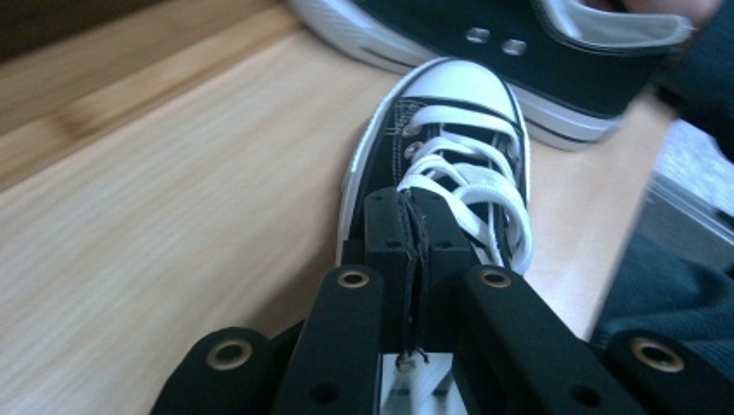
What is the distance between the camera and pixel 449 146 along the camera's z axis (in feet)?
0.540

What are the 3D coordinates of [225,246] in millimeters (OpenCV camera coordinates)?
(-66, 18, 176)

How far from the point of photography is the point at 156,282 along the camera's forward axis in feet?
0.533

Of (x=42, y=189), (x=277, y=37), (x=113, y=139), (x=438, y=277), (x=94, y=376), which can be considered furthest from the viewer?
(x=277, y=37)

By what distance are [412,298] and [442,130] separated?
0.107m

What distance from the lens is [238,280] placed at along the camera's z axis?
0.554 feet

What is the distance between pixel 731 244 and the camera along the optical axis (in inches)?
42.35

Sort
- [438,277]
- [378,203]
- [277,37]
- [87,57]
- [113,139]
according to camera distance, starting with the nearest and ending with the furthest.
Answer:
[438,277] → [378,203] → [113,139] → [87,57] → [277,37]

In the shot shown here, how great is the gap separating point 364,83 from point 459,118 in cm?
10.0

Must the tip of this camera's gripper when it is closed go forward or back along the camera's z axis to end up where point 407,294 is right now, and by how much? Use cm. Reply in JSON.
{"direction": "back", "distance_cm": 2.9}

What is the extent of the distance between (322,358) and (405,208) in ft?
0.182

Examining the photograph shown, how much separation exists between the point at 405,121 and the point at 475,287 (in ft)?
0.392

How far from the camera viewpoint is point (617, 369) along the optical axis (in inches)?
2.28

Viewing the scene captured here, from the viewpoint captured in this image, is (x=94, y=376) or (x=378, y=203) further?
(x=94, y=376)

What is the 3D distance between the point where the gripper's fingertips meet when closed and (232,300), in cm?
9.4

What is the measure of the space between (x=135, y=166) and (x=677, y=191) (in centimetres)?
143.5

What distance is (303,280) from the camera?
0.174 metres

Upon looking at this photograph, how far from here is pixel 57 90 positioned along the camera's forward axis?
204mm

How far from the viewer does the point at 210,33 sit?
0.248 meters

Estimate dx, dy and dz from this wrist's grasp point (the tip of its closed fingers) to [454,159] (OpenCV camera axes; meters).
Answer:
(0.029, -0.023, 0.055)

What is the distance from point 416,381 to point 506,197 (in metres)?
0.073

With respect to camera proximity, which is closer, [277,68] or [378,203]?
[378,203]

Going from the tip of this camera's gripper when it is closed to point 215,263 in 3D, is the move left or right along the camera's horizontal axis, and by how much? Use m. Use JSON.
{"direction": "left", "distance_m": 0.079}

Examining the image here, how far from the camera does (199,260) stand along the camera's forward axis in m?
0.171

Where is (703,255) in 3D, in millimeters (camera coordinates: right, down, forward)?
(942, 132, 1044)

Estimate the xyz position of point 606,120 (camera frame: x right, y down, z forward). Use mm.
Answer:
(146, -53, 227)

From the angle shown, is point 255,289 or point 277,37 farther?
point 277,37
